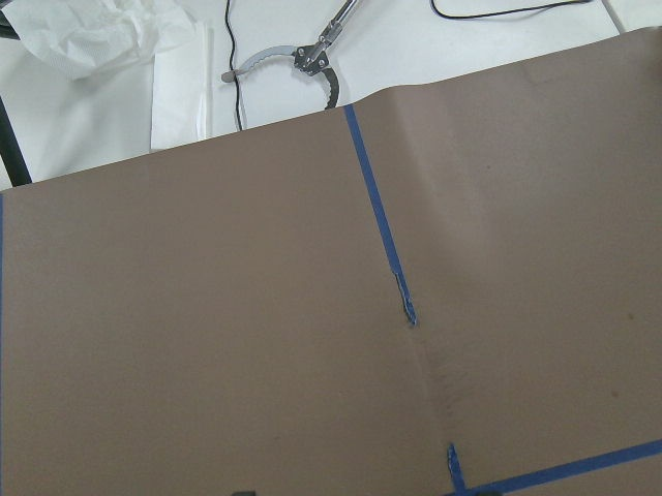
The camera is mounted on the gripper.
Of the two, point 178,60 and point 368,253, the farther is point 178,60.
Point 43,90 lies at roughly 701 millimetres from the camera.
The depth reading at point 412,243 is 475 millimetres.
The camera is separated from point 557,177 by 483 millimetres.
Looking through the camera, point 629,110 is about 499 millimetres away.
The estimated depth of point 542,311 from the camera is 442 millimetres.
